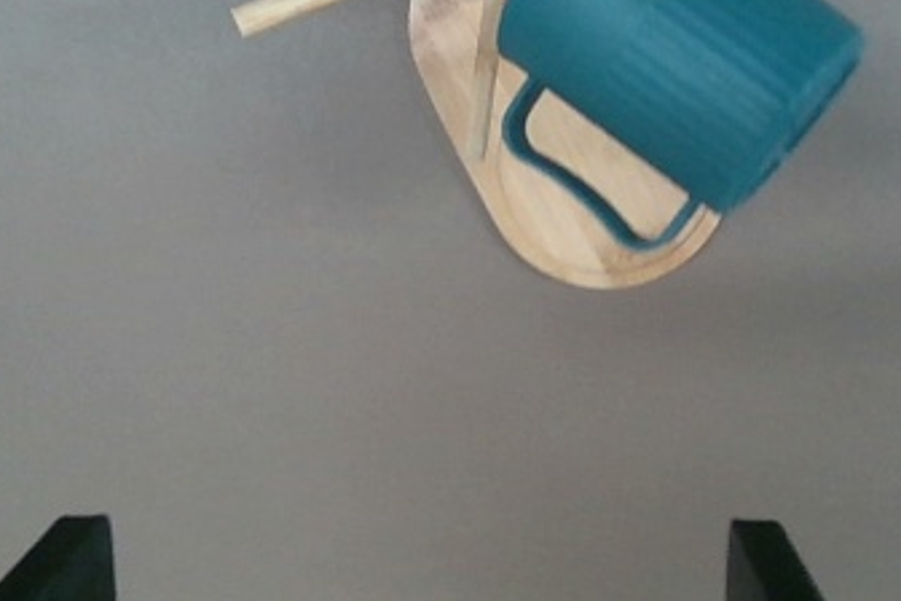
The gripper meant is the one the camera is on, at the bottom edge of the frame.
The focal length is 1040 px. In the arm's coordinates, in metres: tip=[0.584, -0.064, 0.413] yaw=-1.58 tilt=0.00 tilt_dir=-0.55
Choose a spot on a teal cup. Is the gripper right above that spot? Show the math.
Teal cup: pixel (647, 14)
Going straight down, the gripper lands at: (468, 235)
Offset right in the picture: about 0.062 m
Offset up in the picture: about 0.100 m
Picture right, in the arm's axes = (cos(yaw), sin(yaw)) = (cos(-1.58), sin(-1.58)) = (-0.009, -1.000)
Picture up, in the arm's axes = (-sin(yaw), cos(yaw)) = (1.000, -0.009)
Move = offset right * picture right + offset up * picture up = 0.062 * (-0.009, -1.000) + 0.100 * (1.000, -0.009) = (0.099, -0.063) m
Target = tip + move = (0.584, -0.064) + (0.099, -0.063) = (0.683, -0.127) m
Distance to move = sqrt(0.099^2 + (-0.063)^2) = 0.117 m
Lined up (within 0.02 m)? 0.117 >= 0.02, so no
